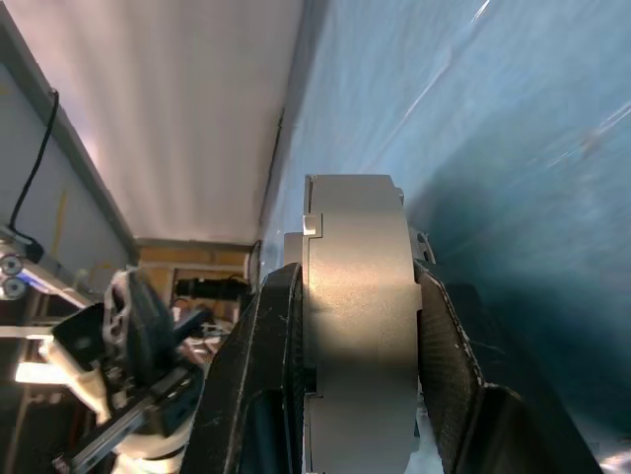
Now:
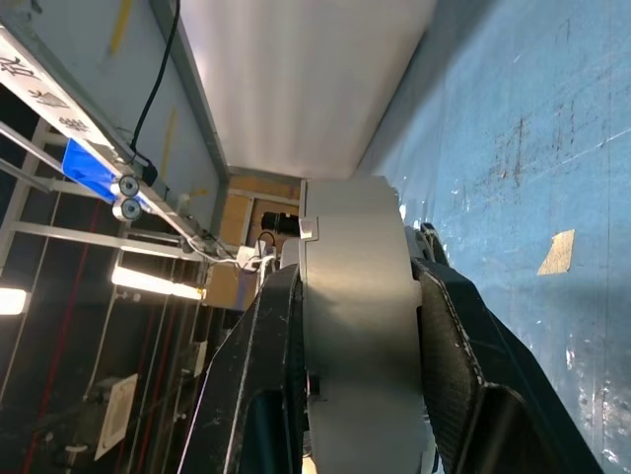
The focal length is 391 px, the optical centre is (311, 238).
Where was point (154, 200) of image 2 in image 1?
[45, 278]
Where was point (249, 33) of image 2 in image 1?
[133, 115]
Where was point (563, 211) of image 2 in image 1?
hidden
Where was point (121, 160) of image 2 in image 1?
[1, 241]
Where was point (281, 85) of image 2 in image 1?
[173, 158]
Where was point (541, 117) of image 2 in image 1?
[327, 163]
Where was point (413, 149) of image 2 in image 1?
[286, 201]
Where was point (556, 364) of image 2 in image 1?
hidden
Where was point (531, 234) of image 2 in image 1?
hidden
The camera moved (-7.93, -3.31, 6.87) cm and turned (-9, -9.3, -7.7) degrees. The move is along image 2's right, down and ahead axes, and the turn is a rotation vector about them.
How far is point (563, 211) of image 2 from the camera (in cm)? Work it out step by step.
Match in image 1: hidden, so can't triangulate
Depth by eye ≈ 23.2 cm
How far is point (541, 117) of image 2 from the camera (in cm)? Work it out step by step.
Match in image 1: (327, 163)
Lens distortion: small
Without the rotation = (327, 163) rotated by (9, 9.3, 7.7) degrees = (409, 102)
Parallax in x = 409 − 541 = -132 px
Pixels from centre = 409 − 311 = 98 px
Depth = (focal length × move right − pixels from centre × move ahead) / parallax = (391 × (-7.93) − 98 × 6.87) / (-132) = (-3100.63 − 673.26) / (-132) = -3773.89 / (-132) = 28.6 cm
